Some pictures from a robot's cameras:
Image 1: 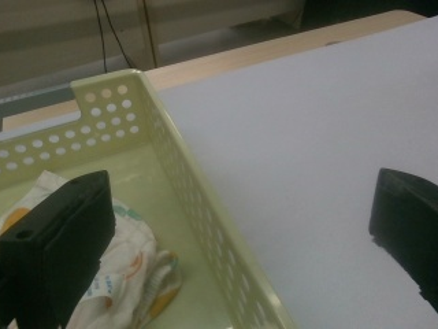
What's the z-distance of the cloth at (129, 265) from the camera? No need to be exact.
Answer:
183 millimeters.
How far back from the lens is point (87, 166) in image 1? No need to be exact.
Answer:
301 millimeters.
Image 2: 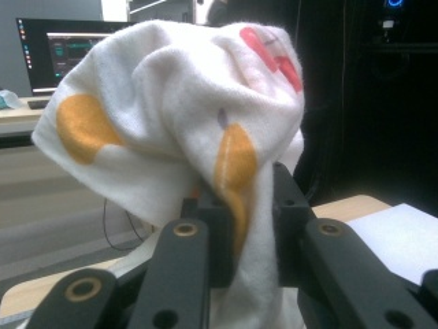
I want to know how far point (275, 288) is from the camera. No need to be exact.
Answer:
79 millimeters.
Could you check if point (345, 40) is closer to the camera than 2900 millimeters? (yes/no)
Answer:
Yes.
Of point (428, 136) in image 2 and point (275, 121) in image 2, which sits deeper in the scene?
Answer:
Point (428, 136) in image 2.
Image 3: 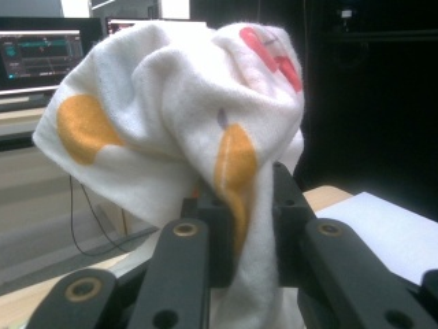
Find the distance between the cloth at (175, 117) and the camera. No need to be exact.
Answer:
82 millimeters.
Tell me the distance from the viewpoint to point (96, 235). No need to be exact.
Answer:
1479 millimeters.
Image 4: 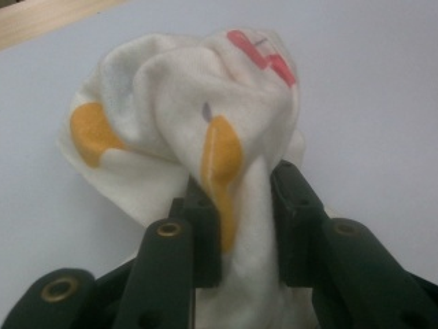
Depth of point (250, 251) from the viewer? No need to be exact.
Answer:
80 millimeters.
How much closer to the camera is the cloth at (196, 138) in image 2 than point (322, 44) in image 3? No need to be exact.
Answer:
1323 millimeters.
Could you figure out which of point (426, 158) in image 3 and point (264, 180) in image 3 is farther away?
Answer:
Point (426, 158) in image 3.
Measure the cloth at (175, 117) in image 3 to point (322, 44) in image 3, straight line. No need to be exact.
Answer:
1518 millimeters.
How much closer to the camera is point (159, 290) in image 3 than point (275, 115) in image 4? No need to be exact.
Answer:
34 millimeters.
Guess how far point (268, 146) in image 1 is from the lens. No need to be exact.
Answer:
323 millimeters.
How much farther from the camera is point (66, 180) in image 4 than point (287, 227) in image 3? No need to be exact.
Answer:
83 millimeters.
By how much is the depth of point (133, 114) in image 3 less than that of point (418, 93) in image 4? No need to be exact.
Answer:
116 millimeters.
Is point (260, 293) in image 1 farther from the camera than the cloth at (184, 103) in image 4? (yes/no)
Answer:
Yes.
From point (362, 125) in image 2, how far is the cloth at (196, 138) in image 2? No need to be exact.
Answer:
1599 millimeters.
